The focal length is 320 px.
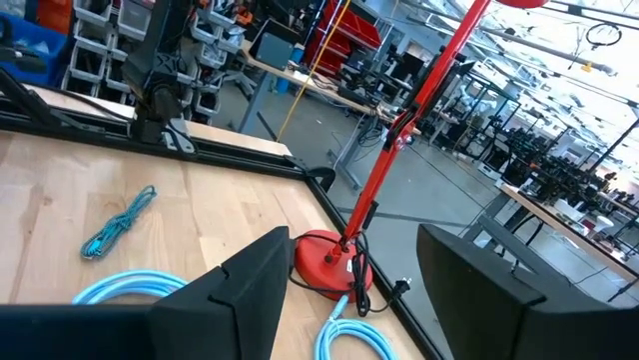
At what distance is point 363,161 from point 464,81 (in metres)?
2.511

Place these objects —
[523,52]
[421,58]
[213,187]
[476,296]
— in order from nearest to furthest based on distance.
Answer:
[476,296], [213,187], [523,52], [421,58]

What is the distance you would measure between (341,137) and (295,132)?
972 mm

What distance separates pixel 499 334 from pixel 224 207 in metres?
0.549

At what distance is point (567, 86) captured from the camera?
4277 millimetres

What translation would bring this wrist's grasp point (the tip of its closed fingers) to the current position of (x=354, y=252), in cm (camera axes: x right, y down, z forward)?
(5.0, 10.3, 45.6)

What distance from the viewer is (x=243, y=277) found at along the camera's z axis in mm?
68

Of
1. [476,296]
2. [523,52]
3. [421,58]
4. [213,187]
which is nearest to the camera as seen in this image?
[476,296]

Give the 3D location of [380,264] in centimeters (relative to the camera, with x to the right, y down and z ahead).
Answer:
(43.3, 58.6, 231.6)

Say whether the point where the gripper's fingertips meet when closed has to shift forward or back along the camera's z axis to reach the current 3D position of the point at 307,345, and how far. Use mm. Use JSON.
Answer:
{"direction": "forward", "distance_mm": 304}

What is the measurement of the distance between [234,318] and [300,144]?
353.7 centimetres

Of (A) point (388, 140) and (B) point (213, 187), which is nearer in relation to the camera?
(A) point (388, 140)

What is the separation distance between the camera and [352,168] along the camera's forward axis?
3.753 m

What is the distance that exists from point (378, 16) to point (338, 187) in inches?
145.70

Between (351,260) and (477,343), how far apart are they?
1.511 feet

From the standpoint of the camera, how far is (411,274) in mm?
2415

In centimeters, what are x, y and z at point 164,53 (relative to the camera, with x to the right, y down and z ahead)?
(-25.0, -20.6, 51.3)

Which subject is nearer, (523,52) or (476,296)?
(476,296)

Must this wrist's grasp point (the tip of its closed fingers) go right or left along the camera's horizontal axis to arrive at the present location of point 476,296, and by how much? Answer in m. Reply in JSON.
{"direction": "right", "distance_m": 0.024}

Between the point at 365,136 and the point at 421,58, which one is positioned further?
the point at 421,58

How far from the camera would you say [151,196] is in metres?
0.498

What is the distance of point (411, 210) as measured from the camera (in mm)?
3516

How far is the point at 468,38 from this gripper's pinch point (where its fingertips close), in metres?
0.331

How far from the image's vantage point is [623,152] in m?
3.286

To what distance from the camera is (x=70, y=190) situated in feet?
1.442

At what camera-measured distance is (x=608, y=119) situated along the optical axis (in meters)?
4.001

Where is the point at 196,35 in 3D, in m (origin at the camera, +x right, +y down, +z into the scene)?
(-0.780, -0.922, 2.012)
